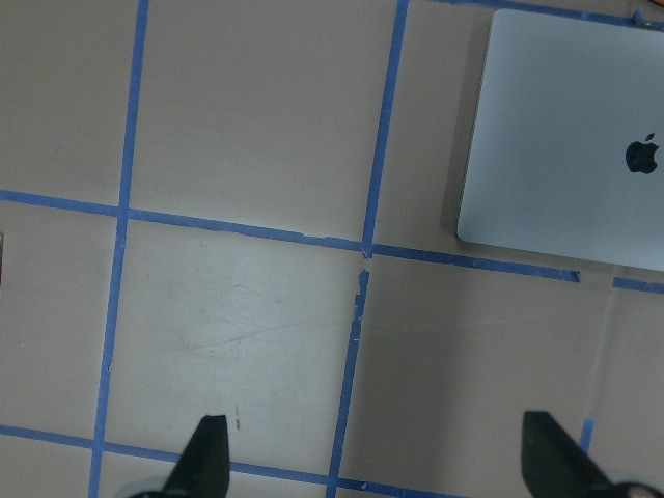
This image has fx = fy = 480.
**What forward distance along the gripper's pointing direction separates the fingertips from the notebook?**
Around 0.29 meters

**how to center the jaws on the notebook? left or right, up or down, how much**
Right 0.20 meters, up 0.13 meters

